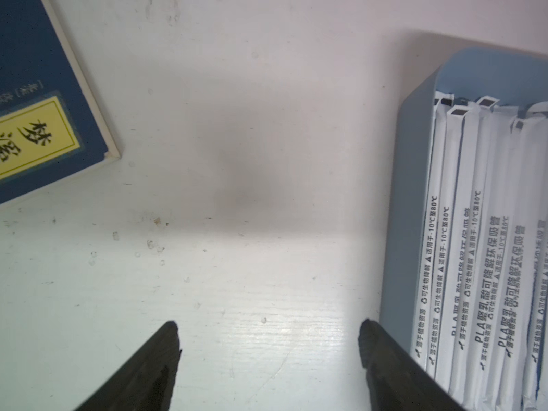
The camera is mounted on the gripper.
In this picture, how far from the camera is the spot at (98,61) (inches)? Use a full sentence.
From the lens, the spot at (98,61) is about 5.7 inches away.
Estimate the distance that separates the spot at (98,61) and the spot at (234,62). (Unit: inches) Use a full sentence.
The actual distance between the spot at (98,61) and the spot at (234,62) is close to 3.3 inches.
Tell me the distance from the viewpoint to the spot at (234,62). (Unit: inches) Use a full sentence.
Seen from the camera, the spot at (234,62) lies at a depth of 6.1 inches.
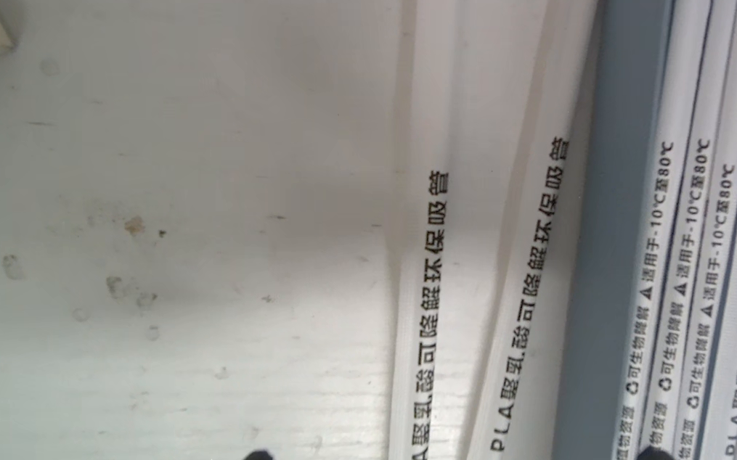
In this picture, how far from the camera is the spot at (75,51) (inches)? Use a full sentence.
From the lens, the spot at (75,51) is about 5.0 inches away.
Estimate the distance that separates the spot at (75,51) and the spot at (3,7). (Unit: inches) Use a full sentence.
The actual distance between the spot at (75,51) and the spot at (3,7) is close to 0.6 inches.
Tell me the distance from the viewpoint to the spot at (579,222). (Unit: inches) Use a full sentence.
Seen from the camera, the spot at (579,222) lies at a depth of 5.5 inches.
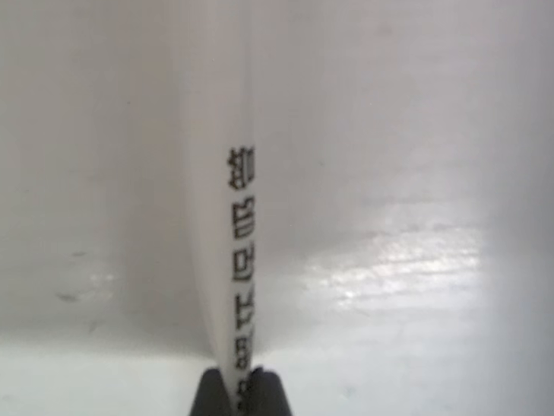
In this picture, how far from the camera is the spot at (86,241) (inches)? Use a full sentence.
From the lens, the spot at (86,241) is about 3.9 inches away.
Estimate the distance that separates the spot at (185,274) and the spot at (57,261). (Unit: inches) Use a full sentence.
The actual distance between the spot at (185,274) and the spot at (57,261) is close to 1.0 inches.
Tell me the distance from the viewpoint to the spot at (185,274). (Unit: inches) Use a full sentence.
Seen from the camera, the spot at (185,274) lies at a depth of 4.1 inches.
